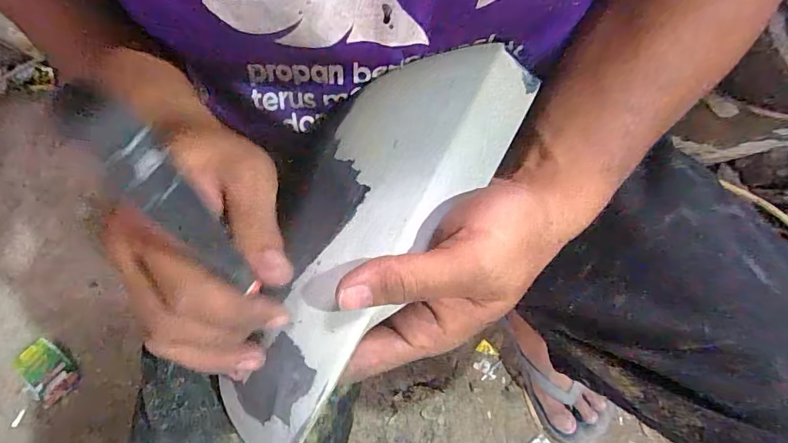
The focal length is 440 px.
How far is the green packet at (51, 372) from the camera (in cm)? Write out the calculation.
Edges: (30, 343), (66, 396)
Physical size: about 10.2 cm
Apparent size = sqrt((66 - 30)^2 + (396 - 343)^2) = 64 px
Depth = focal length * physical size / apparent size = 440 * 10.2 / 64 = 70.1 cm
